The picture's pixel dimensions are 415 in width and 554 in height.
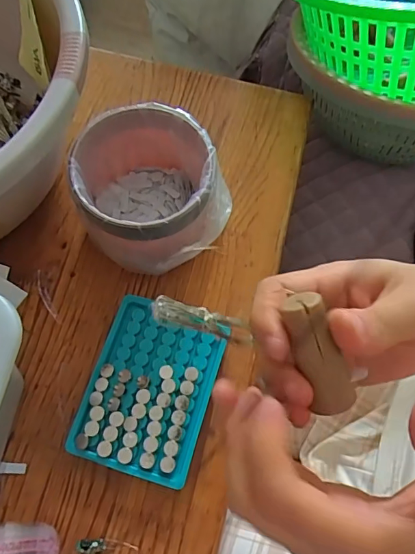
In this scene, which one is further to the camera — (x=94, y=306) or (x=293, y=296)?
(x=94, y=306)

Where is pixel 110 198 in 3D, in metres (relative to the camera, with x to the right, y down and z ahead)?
(-0.092, -0.075, 0.420)

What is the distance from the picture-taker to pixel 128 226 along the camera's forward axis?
13.18 inches

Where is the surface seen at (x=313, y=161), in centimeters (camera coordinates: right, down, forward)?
(13.9, -15.2, 58.2)

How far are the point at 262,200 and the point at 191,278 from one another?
0.363ft

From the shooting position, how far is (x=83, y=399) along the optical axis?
0.352 metres

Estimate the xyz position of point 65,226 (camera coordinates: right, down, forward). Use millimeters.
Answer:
(-134, -48, 420)

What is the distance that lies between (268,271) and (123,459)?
20.4 centimetres

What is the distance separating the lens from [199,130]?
36.7 centimetres

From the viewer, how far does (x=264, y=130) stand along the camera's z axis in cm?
46.5

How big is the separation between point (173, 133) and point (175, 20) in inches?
24.21

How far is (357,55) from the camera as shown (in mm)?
427

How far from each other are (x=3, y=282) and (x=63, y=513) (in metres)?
0.183

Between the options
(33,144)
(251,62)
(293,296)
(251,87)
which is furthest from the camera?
(251,62)

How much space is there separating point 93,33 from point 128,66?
86.3 cm

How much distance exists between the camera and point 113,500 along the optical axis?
340 mm

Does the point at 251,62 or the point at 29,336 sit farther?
the point at 251,62

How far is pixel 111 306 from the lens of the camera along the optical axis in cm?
39.4

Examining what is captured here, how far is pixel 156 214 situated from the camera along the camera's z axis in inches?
16.52

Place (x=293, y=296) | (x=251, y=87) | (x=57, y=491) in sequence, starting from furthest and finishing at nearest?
(x=251, y=87) → (x=57, y=491) → (x=293, y=296)

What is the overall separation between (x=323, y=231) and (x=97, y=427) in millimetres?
340

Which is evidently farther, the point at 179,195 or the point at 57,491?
the point at 179,195

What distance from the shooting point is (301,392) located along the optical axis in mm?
178
